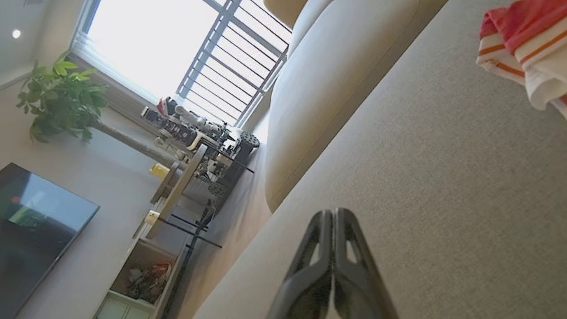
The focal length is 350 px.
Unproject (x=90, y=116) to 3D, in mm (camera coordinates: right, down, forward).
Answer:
(-1661, -372, 3216)

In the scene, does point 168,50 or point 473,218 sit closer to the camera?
point 473,218

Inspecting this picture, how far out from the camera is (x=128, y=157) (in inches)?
136.29

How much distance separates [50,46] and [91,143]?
116.9 cm

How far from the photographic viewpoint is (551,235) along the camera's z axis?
0.142 meters

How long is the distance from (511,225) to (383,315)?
0.448 feet

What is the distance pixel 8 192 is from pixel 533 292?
10.811 feet

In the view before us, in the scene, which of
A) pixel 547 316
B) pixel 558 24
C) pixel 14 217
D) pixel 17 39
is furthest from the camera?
pixel 17 39

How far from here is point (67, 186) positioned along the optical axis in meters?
2.983

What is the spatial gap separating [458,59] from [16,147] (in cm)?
358.7

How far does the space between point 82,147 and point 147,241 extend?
1.337 m

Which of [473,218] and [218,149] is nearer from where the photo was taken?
[473,218]

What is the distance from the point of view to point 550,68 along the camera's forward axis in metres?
0.163

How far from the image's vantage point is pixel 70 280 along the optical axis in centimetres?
249.6

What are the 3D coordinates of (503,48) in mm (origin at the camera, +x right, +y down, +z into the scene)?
(142, -72, 207)

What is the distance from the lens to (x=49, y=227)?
2644mm

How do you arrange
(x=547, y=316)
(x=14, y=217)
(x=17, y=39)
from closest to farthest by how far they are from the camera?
(x=547, y=316) → (x=14, y=217) → (x=17, y=39)

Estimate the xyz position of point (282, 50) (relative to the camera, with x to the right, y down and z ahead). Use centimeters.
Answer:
(-0.7, -110.7, 357.6)

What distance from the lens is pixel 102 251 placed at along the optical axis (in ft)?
8.948

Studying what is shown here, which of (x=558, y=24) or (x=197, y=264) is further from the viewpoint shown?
(x=197, y=264)

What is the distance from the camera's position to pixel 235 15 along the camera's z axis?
136.11 inches

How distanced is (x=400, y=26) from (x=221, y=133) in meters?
2.508

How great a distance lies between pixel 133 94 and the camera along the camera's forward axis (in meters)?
3.647
